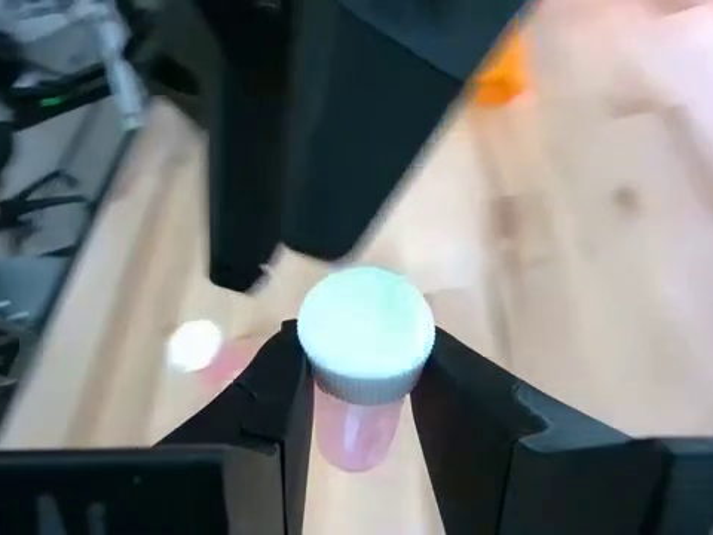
To line the gripper up with the white cap at (x=364, y=335), it needs to move 0.003 m to the left.
In the wrist camera image, pointing straight at the white cap at (x=364, y=335) requires the gripper to move up.
